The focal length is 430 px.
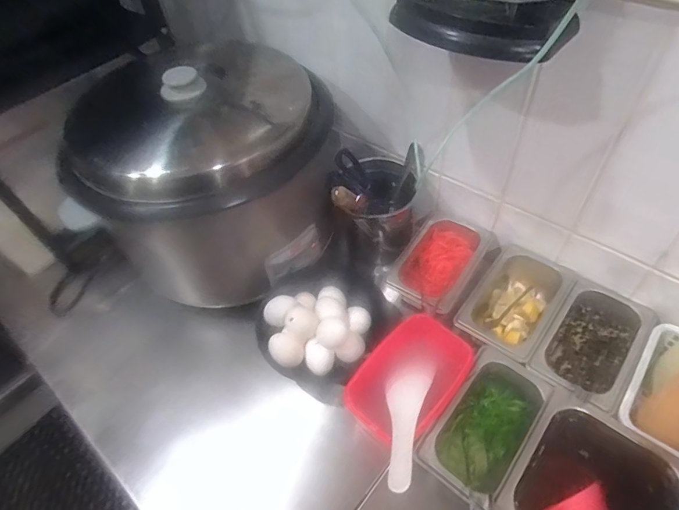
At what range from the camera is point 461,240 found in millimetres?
698

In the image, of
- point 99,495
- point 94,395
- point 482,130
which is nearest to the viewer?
point 482,130

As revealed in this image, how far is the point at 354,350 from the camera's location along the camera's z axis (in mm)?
566

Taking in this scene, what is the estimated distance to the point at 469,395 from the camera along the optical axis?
21.50 inches

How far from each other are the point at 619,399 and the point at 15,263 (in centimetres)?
106.2

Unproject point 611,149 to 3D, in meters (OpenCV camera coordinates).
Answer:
(0.297, -0.114, 0.472)

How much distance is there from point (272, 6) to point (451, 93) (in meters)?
0.345

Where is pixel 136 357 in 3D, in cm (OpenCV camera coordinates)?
(-31.7, 16.0, 67.7)

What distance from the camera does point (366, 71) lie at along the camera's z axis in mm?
633

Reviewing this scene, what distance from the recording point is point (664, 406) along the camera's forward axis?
45.2 cm

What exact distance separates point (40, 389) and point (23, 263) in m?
0.801

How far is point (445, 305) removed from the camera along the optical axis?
1.969 ft

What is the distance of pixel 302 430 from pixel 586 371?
1.311ft

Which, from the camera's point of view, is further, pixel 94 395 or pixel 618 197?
pixel 94 395

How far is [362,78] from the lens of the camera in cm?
64.7

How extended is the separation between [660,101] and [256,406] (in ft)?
2.049

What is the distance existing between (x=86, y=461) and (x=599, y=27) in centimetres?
164.8

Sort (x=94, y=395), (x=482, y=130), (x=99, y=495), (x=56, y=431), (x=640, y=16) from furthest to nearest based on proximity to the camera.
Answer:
(x=56, y=431), (x=99, y=495), (x=94, y=395), (x=482, y=130), (x=640, y=16)

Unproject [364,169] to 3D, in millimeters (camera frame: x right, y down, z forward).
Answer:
(40, -137, 692)

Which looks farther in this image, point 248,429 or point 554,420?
point 248,429

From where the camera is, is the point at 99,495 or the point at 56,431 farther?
the point at 56,431

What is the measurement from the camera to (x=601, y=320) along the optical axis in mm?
600

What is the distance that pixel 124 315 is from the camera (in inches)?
28.96
